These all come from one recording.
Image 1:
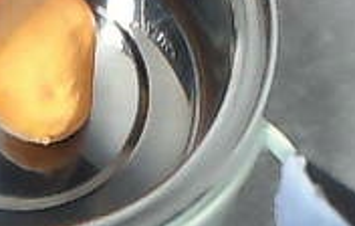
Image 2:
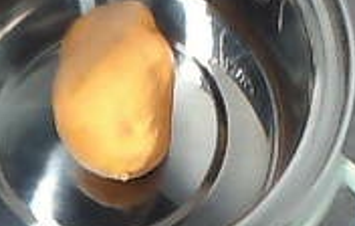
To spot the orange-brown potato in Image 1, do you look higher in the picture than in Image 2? yes
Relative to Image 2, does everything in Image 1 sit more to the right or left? left
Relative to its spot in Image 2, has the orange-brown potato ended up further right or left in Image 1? left
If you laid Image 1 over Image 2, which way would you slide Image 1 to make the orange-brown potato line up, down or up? down
